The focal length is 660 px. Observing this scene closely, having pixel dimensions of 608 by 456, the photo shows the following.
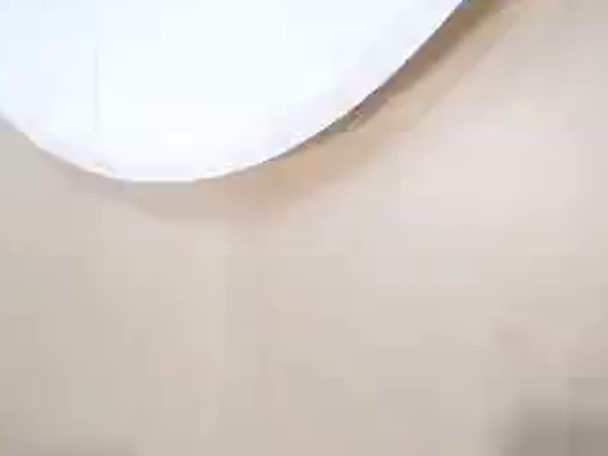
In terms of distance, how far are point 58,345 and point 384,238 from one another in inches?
3.79

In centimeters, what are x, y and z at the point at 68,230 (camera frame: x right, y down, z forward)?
(-5.2, 0.1, 14.2)

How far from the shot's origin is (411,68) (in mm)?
89

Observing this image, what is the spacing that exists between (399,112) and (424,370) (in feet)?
0.127

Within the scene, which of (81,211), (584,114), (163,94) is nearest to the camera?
(584,114)

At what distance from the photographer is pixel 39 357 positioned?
164mm

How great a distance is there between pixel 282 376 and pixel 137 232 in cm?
4.0

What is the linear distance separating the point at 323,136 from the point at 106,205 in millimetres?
54

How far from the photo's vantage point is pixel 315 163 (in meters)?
0.101

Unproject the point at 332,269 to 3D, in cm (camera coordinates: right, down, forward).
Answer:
(0.4, 0.6, 10.5)

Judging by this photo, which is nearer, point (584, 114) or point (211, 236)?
point (584, 114)

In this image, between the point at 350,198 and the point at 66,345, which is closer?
the point at 350,198

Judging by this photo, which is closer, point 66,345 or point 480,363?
point 480,363

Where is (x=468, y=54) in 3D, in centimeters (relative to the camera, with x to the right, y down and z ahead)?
(2.0, -2.1, 8.5)

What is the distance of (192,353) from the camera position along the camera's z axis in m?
0.129

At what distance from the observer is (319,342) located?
111 mm

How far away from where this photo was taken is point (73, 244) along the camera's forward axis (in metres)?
0.142

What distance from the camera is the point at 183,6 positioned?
0.102m

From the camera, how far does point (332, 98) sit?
0.289 ft

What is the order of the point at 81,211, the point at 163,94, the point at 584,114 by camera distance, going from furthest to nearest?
the point at 81,211 > the point at 163,94 > the point at 584,114

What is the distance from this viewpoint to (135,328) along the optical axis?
138 mm

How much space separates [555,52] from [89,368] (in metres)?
0.120
